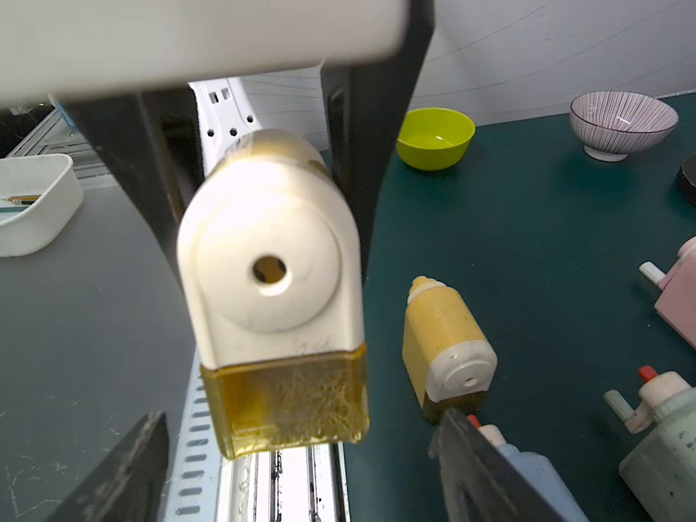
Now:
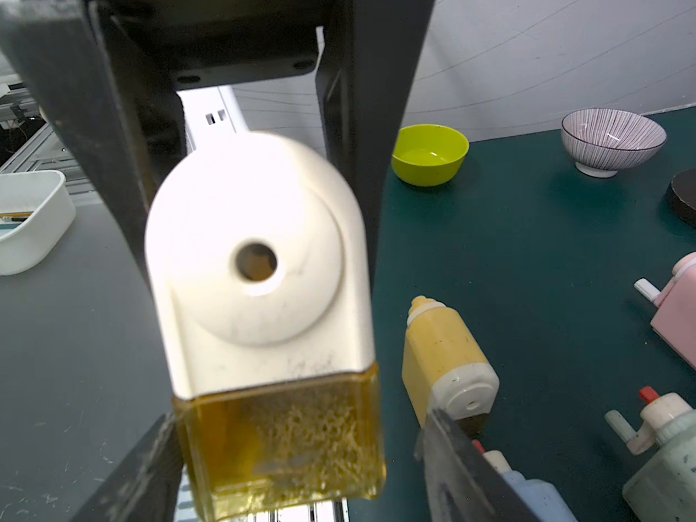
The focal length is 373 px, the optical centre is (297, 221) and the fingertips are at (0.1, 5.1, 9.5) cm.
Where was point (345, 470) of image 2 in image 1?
[337, 421]
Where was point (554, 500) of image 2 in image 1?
[548, 472]
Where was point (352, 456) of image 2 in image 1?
[342, 410]
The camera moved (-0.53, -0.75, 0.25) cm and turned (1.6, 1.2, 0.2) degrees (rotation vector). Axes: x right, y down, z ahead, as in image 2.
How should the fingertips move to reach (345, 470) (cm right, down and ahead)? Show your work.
In image 1: (337, 421)
Lens distortion: small
Corrected for the turn = (337, 421) rotated by (-1.6, -1.2, -0.2) degrees = (330, 434)
Shift in y = 434 - 470 = -36 px
Pixels from centre = 434 - 221 = 213 px
Depth = (focal length * move down - pixels from centre * move ahead) / shift = (373 * (-0.75) - 213 * 0.25) / (-36) = (-279.75 - 53.25) / (-36) = -333 / (-36) = 9.2 cm
Right of the camera ~ 1.2 cm
Down from the camera ~ 5.8 cm
Offset = (right, down, depth) - fingertips = (1.2, 5.8, 9.2) - (0.1, 5.1, 9.5) = (1.1, 0.7, -0.3) cm
Between the fingers? yes
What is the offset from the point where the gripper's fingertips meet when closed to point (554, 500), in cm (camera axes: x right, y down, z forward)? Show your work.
In image 1: (548, 472)
Lens distortion: small
Corrected for the turn = (548, 472) rotated by (-1.6, -1.2, -0.2) degrees = (542, 483)
Shift in y = 483 - 500 = -17 px
Pixels from centre = 483 - 221 = 262 px
Depth = (focal length * move down - pixels from centre * move ahead) / shift = (373 * (-0.75) - 262 * 0.25) / (-17) = (-279.75 - 65.5) / (-17) = -345.25 / (-17) = 20.3 cm
Right of the camera ~ 13.9 cm
Down from the camera ~ 14.2 cm
Offset = (right, down, depth) - fingertips = (13.9, 14.2, 20.3) - (0.1, 5.1, 9.5) = (13.8, 9.1, 10.8) cm
Between the fingers? no
